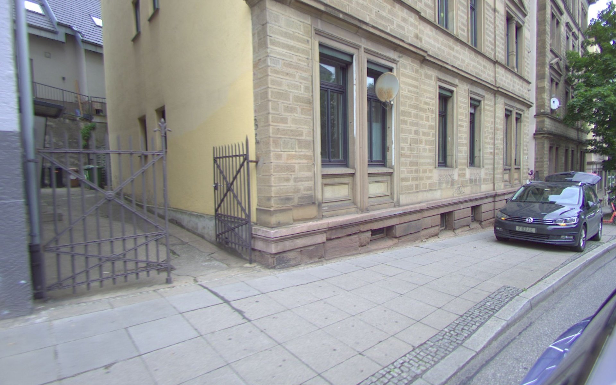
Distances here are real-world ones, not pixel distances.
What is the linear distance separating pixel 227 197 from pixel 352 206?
7.89ft

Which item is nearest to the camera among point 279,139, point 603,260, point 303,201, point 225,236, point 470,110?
point 279,139

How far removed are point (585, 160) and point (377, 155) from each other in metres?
25.9

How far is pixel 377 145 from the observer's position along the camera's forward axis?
7.27 meters

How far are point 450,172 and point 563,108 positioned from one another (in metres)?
14.7

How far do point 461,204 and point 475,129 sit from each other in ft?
9.25

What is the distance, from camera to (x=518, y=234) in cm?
772

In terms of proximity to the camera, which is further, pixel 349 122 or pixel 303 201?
pixel 349 122

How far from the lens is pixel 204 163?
6723 millimetres

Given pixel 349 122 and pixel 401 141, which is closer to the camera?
pixel 349 122

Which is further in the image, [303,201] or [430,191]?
[430,191]

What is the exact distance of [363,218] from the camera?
6.17 meters

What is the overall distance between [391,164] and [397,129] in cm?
76

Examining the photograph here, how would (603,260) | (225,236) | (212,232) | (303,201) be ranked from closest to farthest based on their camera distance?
(303,201) < (225,236) < (212,232) < (603,260)

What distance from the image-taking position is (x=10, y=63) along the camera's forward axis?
2914 millimetres

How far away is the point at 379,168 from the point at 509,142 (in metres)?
9.13

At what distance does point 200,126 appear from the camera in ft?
22.2

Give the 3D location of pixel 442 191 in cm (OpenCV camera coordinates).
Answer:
(380, 8, 872)

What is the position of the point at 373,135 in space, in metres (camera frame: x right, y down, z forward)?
(1.53, -1.12, 7.00)

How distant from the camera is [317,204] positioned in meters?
5.46

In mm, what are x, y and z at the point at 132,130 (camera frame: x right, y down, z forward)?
(-5764, -1884, 10694)

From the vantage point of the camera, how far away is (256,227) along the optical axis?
5078 mm

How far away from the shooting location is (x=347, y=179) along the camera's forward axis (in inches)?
245
